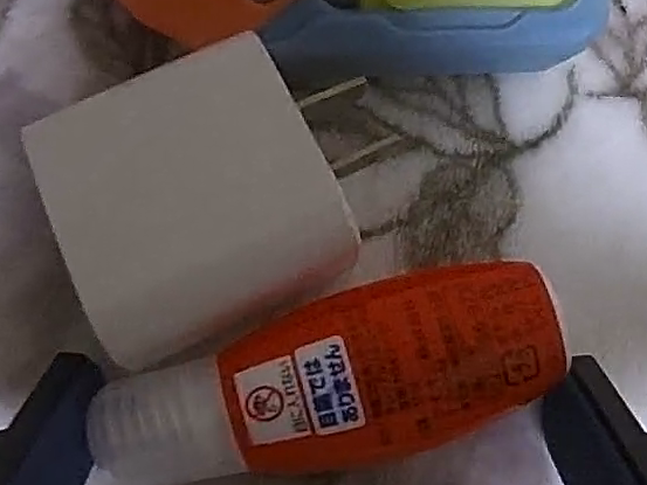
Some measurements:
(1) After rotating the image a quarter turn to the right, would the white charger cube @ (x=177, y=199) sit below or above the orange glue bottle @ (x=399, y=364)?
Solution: above
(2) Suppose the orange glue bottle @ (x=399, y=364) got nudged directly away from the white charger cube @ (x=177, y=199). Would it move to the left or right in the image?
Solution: right
